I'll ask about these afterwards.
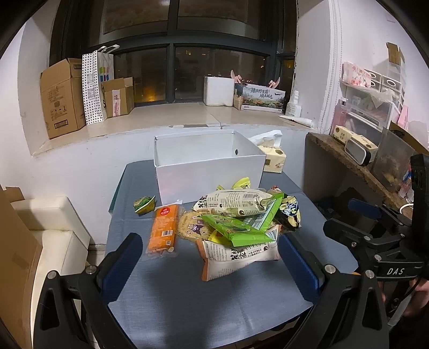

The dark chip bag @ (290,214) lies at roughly 33 centimeters from the camera.
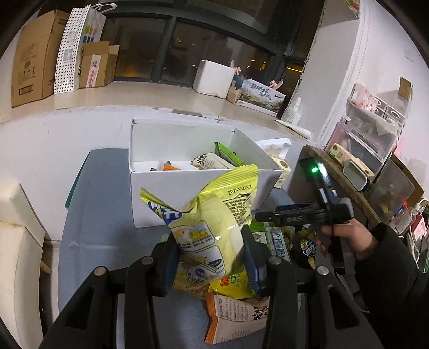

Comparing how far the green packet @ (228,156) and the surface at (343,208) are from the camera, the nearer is the surface at (343,208).
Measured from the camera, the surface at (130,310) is 4 centimeters away.
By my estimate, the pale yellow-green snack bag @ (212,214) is 11 centimeters from the camera.
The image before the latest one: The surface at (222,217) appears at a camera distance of 33 centimeters.
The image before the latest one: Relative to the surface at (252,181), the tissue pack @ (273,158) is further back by 7 centimeters.
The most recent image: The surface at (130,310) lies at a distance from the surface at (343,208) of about 26 centimeters.
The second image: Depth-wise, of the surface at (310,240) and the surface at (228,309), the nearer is the surface at (228,309).
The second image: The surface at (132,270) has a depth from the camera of 7 centimeters.
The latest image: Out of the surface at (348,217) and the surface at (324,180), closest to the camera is the surface at (348,217).
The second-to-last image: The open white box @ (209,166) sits 38 centimeters from the camera.
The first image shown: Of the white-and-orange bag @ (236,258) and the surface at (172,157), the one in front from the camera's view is the white-and-orange bag @ (236,258).
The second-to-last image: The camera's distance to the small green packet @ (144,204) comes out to 37 centimeters.
